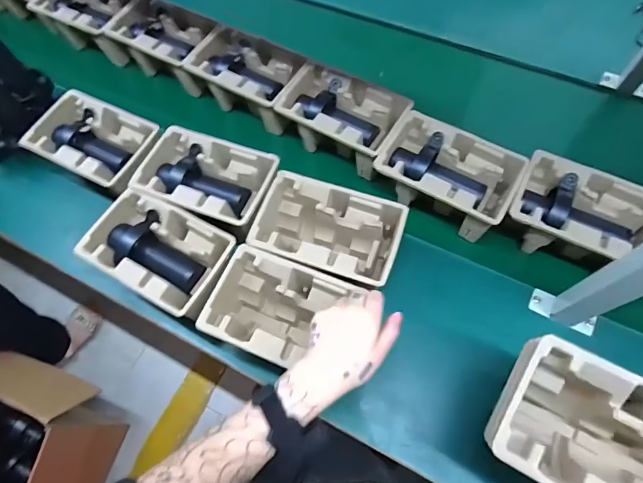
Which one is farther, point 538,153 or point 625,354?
point 625,354

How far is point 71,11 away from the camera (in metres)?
0.918

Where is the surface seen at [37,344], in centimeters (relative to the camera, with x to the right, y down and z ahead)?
(-103.6, 37.6, 145.8)

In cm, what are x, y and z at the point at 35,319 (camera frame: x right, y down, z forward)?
(-103.7, 28.1, 144.6)

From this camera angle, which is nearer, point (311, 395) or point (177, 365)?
point (311, 395)

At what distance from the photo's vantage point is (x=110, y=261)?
0.630 meters

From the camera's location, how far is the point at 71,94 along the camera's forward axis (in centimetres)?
77.1

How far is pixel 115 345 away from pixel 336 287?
1127 mm

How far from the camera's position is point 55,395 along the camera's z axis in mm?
1050

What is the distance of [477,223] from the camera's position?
664 millimetres

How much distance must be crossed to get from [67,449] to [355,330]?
3.365 feet

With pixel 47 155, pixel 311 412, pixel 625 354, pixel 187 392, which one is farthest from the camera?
pixel 187 392

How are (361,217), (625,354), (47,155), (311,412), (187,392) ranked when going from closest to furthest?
(311,412)
(361,217)
(47,155)
(625,354)
(187,392)

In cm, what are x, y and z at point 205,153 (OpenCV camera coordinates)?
(-20.7, -15.7, 70.9)

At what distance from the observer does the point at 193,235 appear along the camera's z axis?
0.673m

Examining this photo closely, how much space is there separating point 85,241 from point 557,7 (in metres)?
1.019

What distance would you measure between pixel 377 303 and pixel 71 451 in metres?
1.053

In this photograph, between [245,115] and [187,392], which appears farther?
[187,392]

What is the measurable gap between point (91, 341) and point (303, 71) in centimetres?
119.5

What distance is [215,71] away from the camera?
0.803m

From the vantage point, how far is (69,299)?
150.8cm

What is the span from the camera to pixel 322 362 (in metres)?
0.418

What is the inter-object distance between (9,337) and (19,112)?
0.909m
